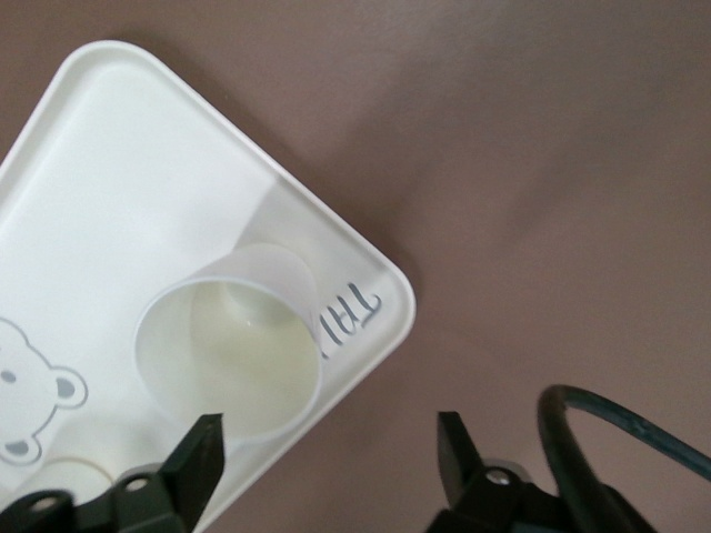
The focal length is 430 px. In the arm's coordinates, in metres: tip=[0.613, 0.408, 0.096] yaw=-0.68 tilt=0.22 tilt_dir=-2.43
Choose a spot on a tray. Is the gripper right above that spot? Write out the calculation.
Tray: at (131, 185)
Spot straight below the gripper: (344, 317)
Offset right in the image ≈ -0.114 m
Offset up in the image ≈ 0.077 m
Image right, in the arm's axes = (cos(yaw), sin(yaw)) = (cos(-0.68), sin(-0.68)) = (0.778, -0.629)
Image up, in the arm's axes = (-sin(yaw), cos(yaw)) = (0.629, 0.778)
Move = offset right × image right + offset up × image up = -0.114 × (0.778, -0.629) + 0.077 × (0.629, 0.778) = (-0.040, 0.132) m
Goal = tip + move = (0.613, 0.408) + (-0.040, 0.132) = (0.573, 0.540) m
Length of the move = √((-0.040)² + 0.132²) = 0.138 m
Lined up (within 0.02 m)? 0.138 ≥ 0.02, so no
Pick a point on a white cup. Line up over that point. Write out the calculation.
White cup: at (228, 338)
Spot straight below the gripper: (344, 317)
Offset right in the image ≈ -0.062 m
Offset up in the image ≈ -0.003 m
Image right, in the arm's axes = (cos(yaw), sin(yaw)) = (cos(-0.68), sin(-0.68)) = (0.778, -0.629)
Image up, in the arm's axes = (-sin(yaw), cos(yaw)) = (0.629, 0.778)
Move = offset right × image right + offset up × image up = -0.062 × (0.778, -0.629) + (-0.003) × (0.629, 0.778) = (-0.050, 0.037) m
Goal = tip + move = (0.613, 0.408) + (-0.050, 0.037) = (0.563, 0.445) m
Length of the move = √((-0.050)² + 0.037²) = 0.062 m
Lined up before the move (within 0.02 m)? 0.062 ≥ 0.02, so no
